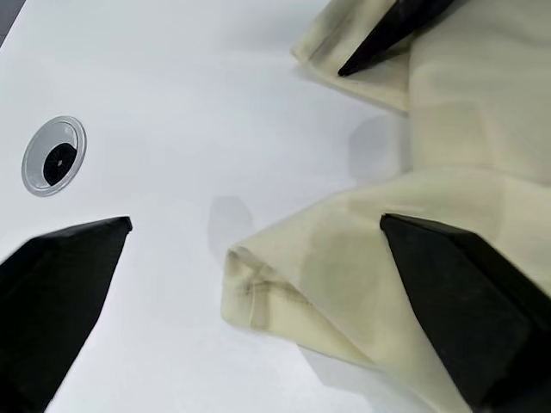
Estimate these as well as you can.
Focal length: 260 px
Of the two, the spot at <417, 37> and the spot at <333, 347>, the one nearest the camera is the spot at <333, 347>.
The distance from the spot at <277, 116> to the spot at <333, 347> is 0.13 m.
In camera coordinates, the spot at <387, 72> has a depth of 0.14 m.
A string stretched from the spot at <387, 72> to the spot at <219, 233> would measure 0.13 m.
Measured from the camera, the spot at <219, 233> is 0.15 m away.
